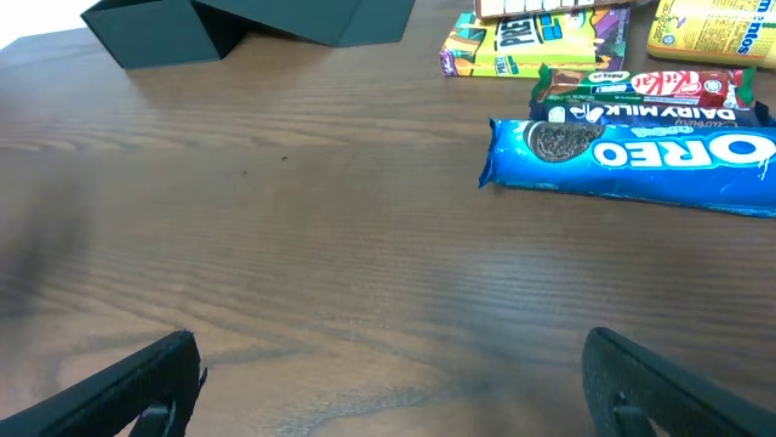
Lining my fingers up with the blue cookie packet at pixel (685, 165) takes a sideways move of 6 in to the right.
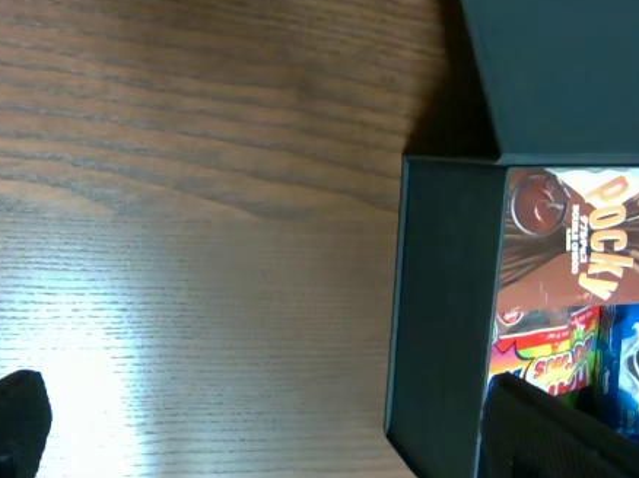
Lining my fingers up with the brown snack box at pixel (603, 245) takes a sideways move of 7 in to the right.
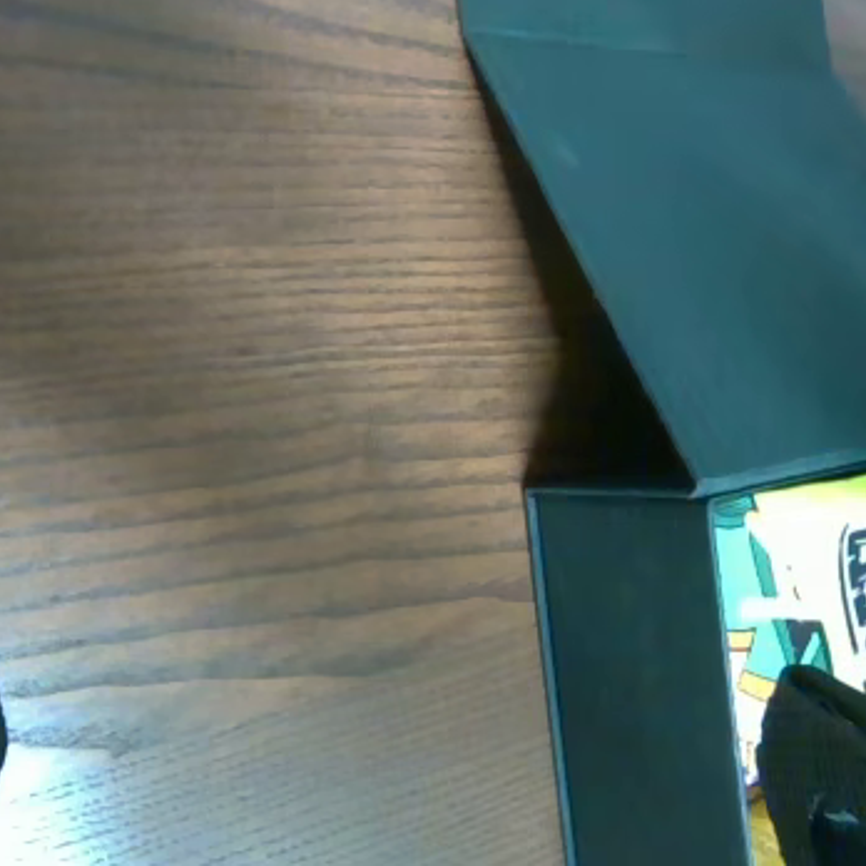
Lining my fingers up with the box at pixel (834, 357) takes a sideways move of 6 in to the right.
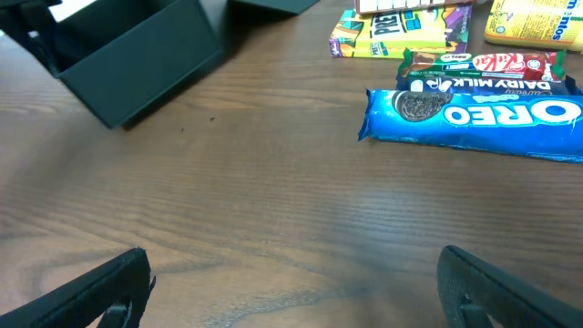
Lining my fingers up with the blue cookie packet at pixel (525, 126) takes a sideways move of 7 in to the right.
